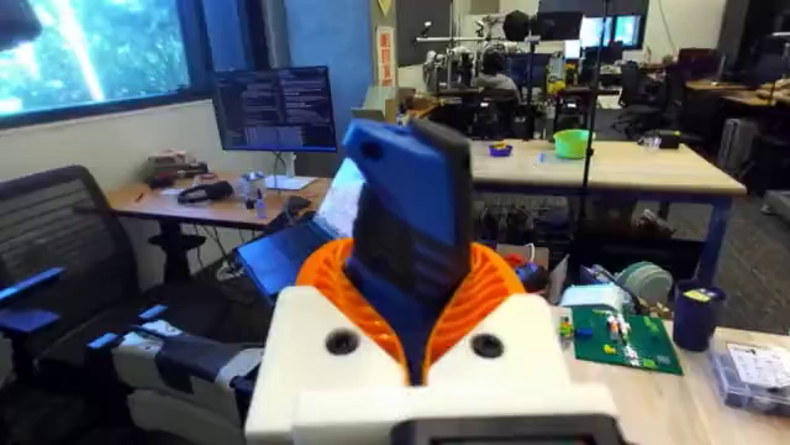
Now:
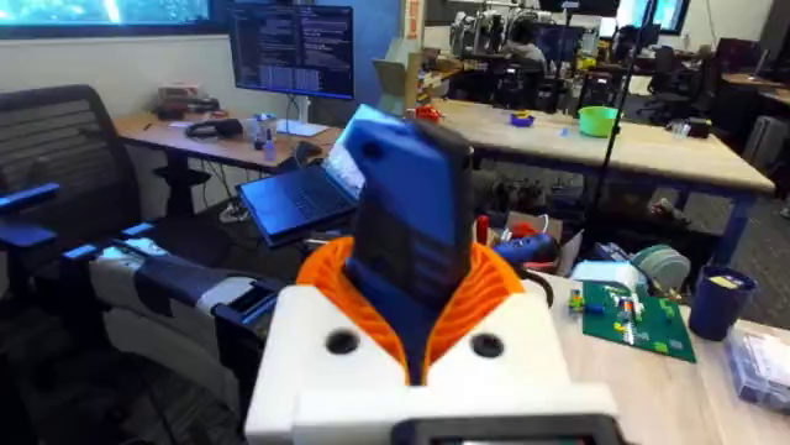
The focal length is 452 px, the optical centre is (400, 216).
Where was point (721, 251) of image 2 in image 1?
[706, 256]
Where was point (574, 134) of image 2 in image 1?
[552, 158]
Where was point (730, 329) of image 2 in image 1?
[710, 339]
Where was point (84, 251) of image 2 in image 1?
[106, 340]
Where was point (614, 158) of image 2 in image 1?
[592, 179]
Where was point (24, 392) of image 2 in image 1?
out of view
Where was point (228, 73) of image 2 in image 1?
[214, 137]
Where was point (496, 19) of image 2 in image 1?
[465, 56]
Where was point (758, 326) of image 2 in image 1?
[737, 333]
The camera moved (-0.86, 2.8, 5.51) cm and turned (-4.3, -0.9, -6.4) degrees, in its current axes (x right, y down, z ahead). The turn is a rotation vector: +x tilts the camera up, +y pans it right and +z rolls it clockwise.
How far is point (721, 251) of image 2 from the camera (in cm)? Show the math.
Same point in image 1: (706, 256)
Lens distortion: small
Without the rotation = (706, 256) rotated by (4.3, 0.9, 6.4) degrees = (710, 257)
Disparity in x = 710 - 721 = -11 px
Pixels from centre = 710 - 400 = 310 px
Depth = (focal length * move right - pixels from centre * move ahead) / disparity = (452 * (-0.86) - 310 * 5.51) / (-11) = (-388.72 - 1708.1) / (-11) = -2096.82 / (-11) = 190.6 cm
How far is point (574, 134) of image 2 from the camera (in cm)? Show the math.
Same point in image 1: (552, 158)
Lens distortion: small
Without the rotation = (552, 158) rotated by (4.3, 0.9, 6.4) degrees = (569, 141)
Disparity in y = 141 - 134 = 7 px, too small to triangulate
Estimated depth ~ 234.3 cm
